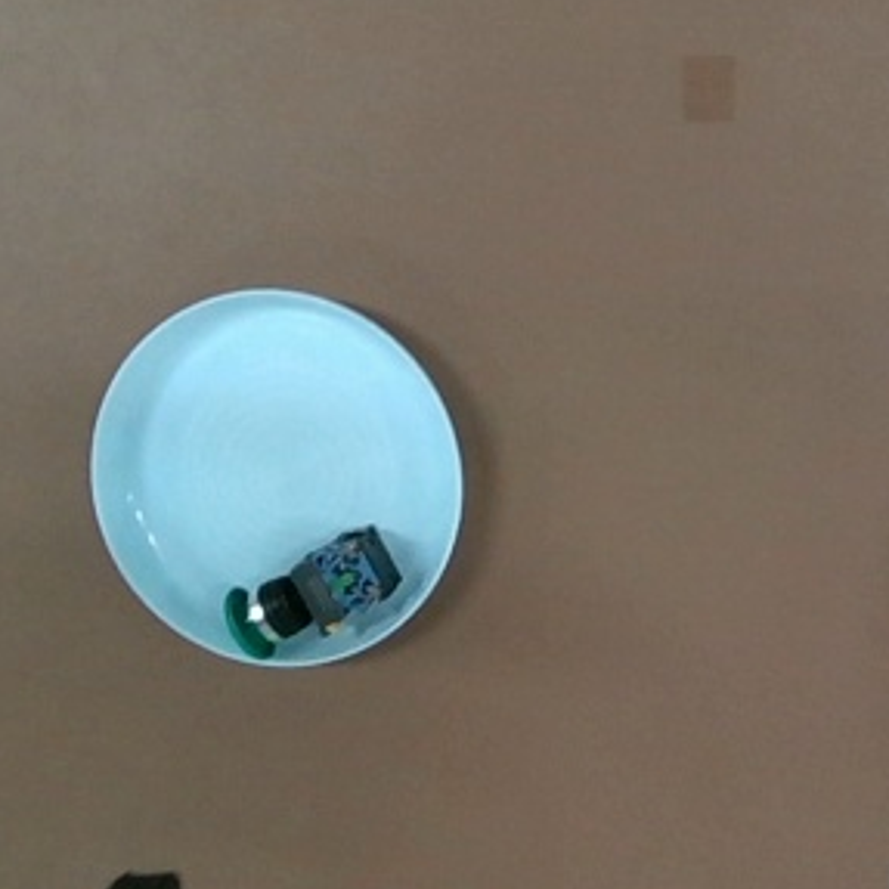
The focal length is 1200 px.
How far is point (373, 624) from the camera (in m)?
0.59
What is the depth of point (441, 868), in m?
0.61
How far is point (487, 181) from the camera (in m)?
0.56
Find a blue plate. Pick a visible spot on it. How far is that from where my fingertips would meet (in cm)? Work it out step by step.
Where the fingertips would meet: pixel (547, 888), depth ≈ 16.4 cm
Blue plate: pixel (274, 422), depth ≈ 58.7 cm
Forward = object depth - fingertip depth = 58.7 - 16.4 = 42.3 cm
Right of the fingertips ≈ -16.0 cm
Down from the fingertips ≈ -6.8 cm
Total distance = √(forward² + right² + down²) = √(42.3² + (-16.0)² + (-6.8)²) = 45.7 cm
